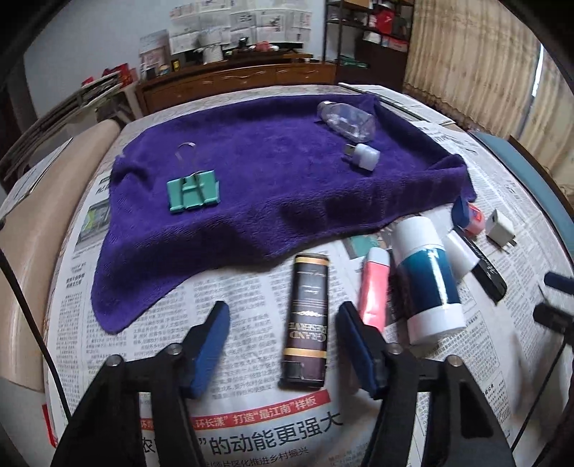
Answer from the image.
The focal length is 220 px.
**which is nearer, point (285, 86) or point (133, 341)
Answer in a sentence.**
In the depth comparison of point (285, 86) and point (133, 341), the closer one is point (133, 341).

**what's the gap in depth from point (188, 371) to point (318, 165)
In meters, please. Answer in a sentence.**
Compared with point (188, 371), point (318, 165) is farther from the lens by 0.137 m.

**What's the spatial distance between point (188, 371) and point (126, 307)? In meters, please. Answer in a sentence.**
The segment joining point (188, 371) and point (126, 307) has a length of 0.090 m.

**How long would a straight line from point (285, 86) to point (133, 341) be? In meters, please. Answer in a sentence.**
Taking depth into account, point (285, 86) and point (133, 341) are 0.546 m apart.

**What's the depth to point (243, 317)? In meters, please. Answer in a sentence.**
The distance between the lens and point (243, 317) is 0.124 m.

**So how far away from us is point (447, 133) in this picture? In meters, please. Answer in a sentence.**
The distance between the lens and point (447, 133) is 0.303 m.

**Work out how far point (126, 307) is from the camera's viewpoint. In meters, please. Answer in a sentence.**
Seen from the camera, point (126, 307) lies at a depth of 0.118 m.

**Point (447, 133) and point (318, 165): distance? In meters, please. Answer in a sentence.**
Measured point to point, point (447, 133) and point (318, 165) are 0.343 m apart.

